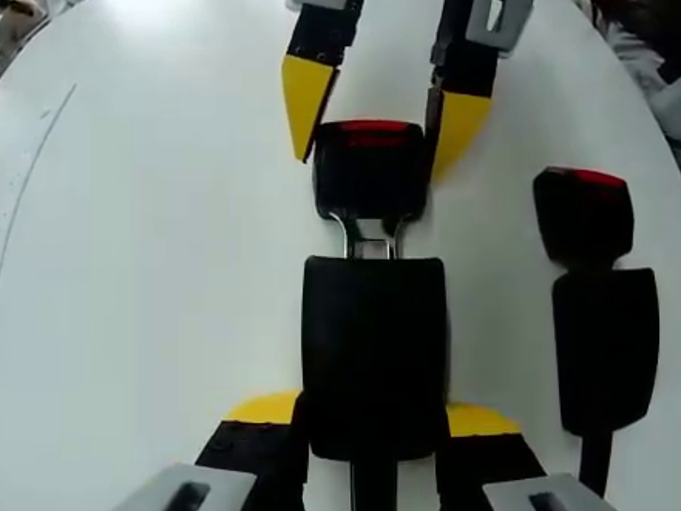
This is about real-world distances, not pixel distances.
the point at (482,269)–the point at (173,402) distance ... 0.150 m.
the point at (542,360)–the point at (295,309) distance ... 0.112 m.
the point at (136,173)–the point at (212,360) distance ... 0.118 m.
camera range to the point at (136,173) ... 0.163 m.
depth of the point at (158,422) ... 0.118 m.
